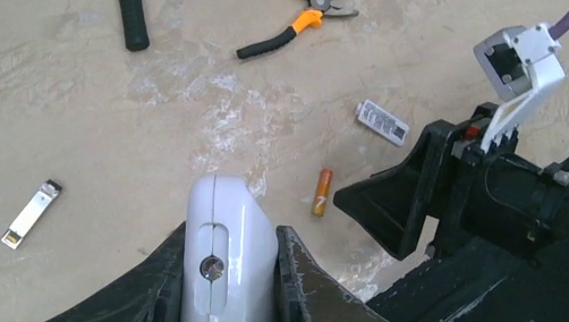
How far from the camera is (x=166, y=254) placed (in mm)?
112

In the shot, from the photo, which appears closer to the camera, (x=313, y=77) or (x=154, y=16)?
(x=154, y=16)

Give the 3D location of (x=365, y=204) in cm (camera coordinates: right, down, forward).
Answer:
(6.0, 3.3, 36.9)

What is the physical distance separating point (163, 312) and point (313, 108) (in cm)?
39.4

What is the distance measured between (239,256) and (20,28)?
0.389 metres

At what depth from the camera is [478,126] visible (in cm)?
31.7

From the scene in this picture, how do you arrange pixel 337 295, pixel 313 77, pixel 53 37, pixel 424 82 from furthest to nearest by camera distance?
pixel 424 82 > pixel 313 77 > pixel 53 37 > pixel 337 295

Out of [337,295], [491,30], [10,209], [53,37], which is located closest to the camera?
[337,295]

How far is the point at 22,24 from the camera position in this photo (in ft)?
1.315

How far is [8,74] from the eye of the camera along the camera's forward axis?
39.2 cm

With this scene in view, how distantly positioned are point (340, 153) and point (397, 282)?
13.3 centimetres

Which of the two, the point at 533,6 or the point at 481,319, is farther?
the point at 533,6

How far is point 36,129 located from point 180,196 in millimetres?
130

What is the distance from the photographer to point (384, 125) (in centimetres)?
48.3

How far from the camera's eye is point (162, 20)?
43.8 cm

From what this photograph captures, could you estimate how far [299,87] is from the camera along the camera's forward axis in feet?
1.533

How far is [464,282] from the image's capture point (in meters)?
0.487

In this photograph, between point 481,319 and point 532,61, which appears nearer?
point 532,61

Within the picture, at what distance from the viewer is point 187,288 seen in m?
0.104

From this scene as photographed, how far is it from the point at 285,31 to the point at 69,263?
27.7cm

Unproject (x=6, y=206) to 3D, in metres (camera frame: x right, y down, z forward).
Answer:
(-0.221, 0.036, 0.377)

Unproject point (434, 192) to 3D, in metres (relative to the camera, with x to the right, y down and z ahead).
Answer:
(0.096, 0.020, 0.316)

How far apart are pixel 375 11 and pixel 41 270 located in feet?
1.298
